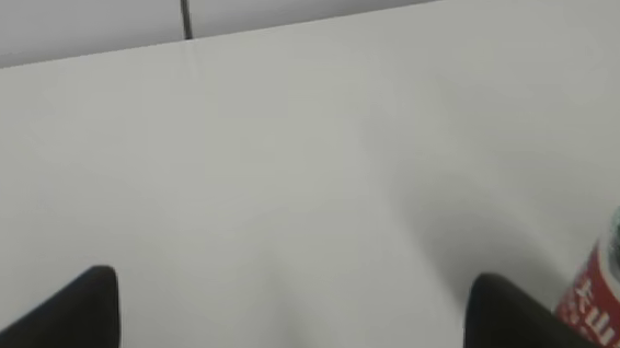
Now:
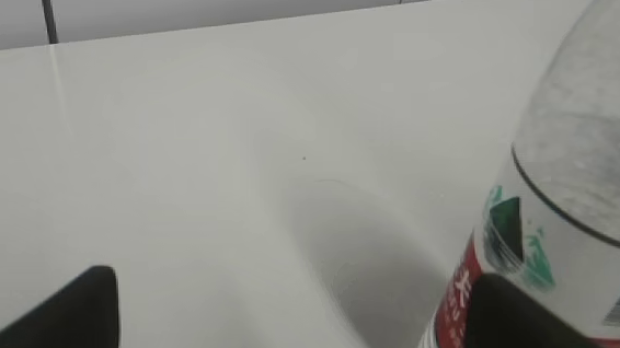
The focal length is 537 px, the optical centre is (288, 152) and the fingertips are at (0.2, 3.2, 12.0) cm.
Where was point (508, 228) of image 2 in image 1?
out of view
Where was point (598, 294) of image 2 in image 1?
out of view
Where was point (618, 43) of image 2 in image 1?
out of view
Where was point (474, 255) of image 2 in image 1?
[598, 266]
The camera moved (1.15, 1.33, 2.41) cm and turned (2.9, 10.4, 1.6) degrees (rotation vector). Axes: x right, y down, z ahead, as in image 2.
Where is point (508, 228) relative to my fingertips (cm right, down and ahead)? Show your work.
In image 1: out of view, so can't triangulate
Depth by eye ≈ 16.1 cm
Right of the camera = (x - centre x) × depth / focal length = (508 - 288) × 16.1 / 537 = 6.6 cm
Down from the camera = (y - centre y) × depth / focal length = (228 - 152) × 16.1 / 537 = 2.3 cm
Offset = (right, down, depth) - fingertips = (6.6, 2.3, 16.1) - (0.2, 3.2, 12.0) = (6.4, -0.9, 4.1) cm
Between the fingers? no
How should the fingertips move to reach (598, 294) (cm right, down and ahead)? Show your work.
In image 1: out of view, so can't triangulate
Depth by eye ≈ 14.5 cm
Right of the camera = (x - centre x) × depth / focal length = (598 - 288) × 14.5 / 537 = 8.4 cm
Down from the camera = (y - centre y) × depth / focal length = (294 - 152) × 14.5 / 537 = 3.8 cm
Offset = (right, down, depth) - fingertips = (8.4, 3.8, 14.5) - (0.2, 3.2, 12.0) = (8.2, 0.6, 2.5) cm
Between the fingers? no
